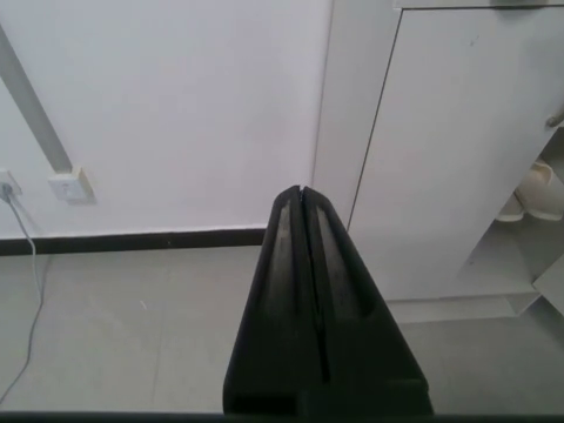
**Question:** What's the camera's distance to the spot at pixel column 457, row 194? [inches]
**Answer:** About 26.1in

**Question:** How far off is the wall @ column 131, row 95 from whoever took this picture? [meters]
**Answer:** About 0.786m

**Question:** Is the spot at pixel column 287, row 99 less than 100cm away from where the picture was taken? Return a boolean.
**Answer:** True

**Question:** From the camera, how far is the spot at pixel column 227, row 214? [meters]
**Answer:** About 1.080m

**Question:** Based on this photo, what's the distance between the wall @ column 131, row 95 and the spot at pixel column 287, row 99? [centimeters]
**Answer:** About 33.0cm

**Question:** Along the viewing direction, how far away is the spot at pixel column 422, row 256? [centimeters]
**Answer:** About 80.1cm

